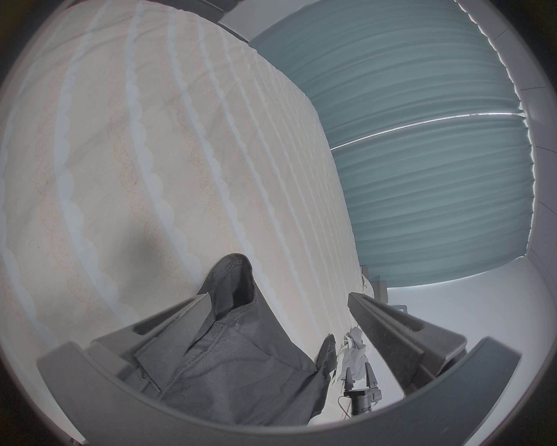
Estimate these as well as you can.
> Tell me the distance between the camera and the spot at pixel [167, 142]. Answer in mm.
about 125 mm
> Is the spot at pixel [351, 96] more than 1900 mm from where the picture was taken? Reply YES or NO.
NO
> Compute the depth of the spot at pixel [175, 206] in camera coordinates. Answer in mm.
about 130 mm
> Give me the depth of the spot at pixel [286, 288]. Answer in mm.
about 256 mm
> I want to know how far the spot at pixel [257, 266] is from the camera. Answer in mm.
about 209 mm
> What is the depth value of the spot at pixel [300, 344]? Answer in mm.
about 262 mm
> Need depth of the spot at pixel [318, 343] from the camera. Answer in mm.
about 332 mm
